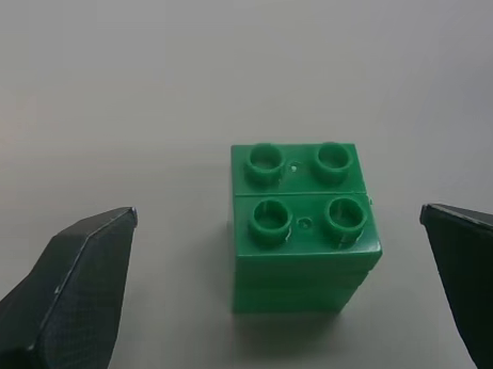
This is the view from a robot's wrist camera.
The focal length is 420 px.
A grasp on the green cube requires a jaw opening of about 31 millimeters.
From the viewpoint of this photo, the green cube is 93 millimeters away.
